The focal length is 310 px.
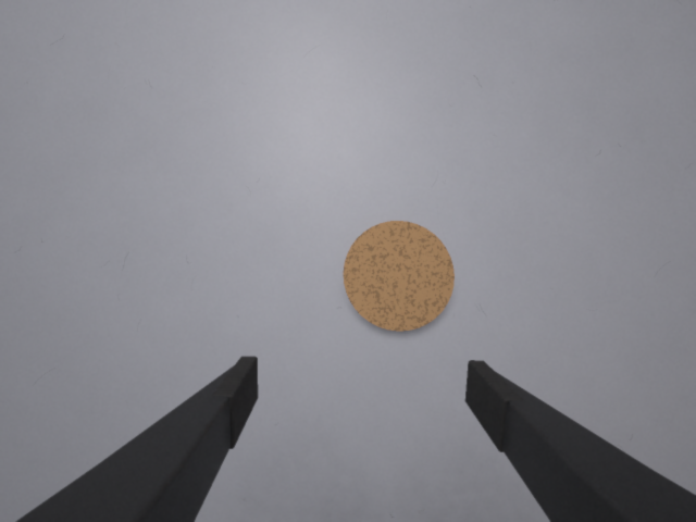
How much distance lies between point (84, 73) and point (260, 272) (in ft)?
0.793

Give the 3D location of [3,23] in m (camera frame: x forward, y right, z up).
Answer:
(0.280, -0.315, 0.217)

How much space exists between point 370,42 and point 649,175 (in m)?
0.260

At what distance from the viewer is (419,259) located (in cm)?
23.7

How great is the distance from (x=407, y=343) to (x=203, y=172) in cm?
21.4

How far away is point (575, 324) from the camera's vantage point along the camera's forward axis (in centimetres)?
23.2

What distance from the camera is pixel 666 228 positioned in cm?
24.3

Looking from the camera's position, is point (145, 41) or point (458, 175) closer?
point (458, 175)

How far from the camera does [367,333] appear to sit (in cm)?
23.2

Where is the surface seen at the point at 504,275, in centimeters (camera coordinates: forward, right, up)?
(23.9, 12.1, -1.1)

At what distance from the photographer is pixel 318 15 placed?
0.278m

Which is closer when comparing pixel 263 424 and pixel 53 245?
pixel 263 424

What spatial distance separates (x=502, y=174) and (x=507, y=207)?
0.028 metres

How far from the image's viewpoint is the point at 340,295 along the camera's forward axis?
0.237 metres

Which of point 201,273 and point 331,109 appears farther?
point 331,109

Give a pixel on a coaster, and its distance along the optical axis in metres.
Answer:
(398, 275), 0.235 metres

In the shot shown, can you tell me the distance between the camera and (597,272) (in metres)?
0.238

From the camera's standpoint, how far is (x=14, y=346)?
233mm
